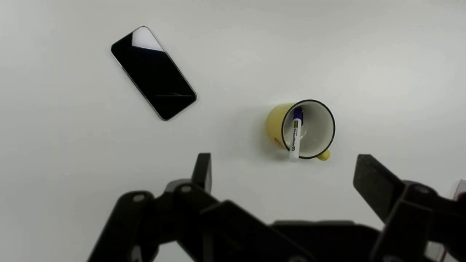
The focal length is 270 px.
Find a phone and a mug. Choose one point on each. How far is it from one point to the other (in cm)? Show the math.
Phone: at (151, 69), depth ~ 44.6 cm
Mug: at (318, 127), depth ~ 47.5 cm
Offset in the image plane ~ 30.3 cm
Depth offset = 47.5 - 44.6 = 2.9 cm
Total distance = sqrt(offset in the image plane**2 + depth offset**2) = sqrt(30.3**2 + 2.9**2) = 30.4 cm
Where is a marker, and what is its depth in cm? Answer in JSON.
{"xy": [295, 157], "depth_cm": 40.2}
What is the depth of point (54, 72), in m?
0.417
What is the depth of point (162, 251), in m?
0.486
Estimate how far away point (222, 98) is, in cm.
47.8
